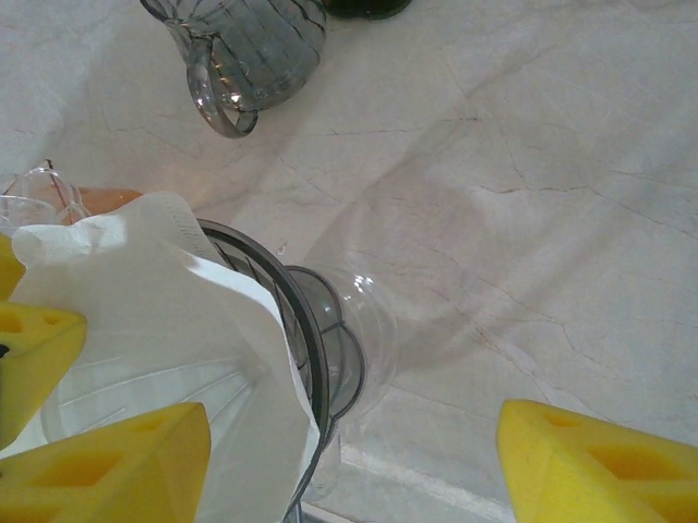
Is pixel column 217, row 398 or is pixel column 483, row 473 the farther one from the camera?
Pixel column 483, row 473
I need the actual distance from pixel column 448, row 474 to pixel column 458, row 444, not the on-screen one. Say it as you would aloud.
Two centimetres
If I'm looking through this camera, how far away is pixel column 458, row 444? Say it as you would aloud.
Twenty-seven centimetres
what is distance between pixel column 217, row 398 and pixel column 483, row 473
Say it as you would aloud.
Eighteen centimetres
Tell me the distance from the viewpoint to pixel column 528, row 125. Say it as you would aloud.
Twenty-eight centimetres
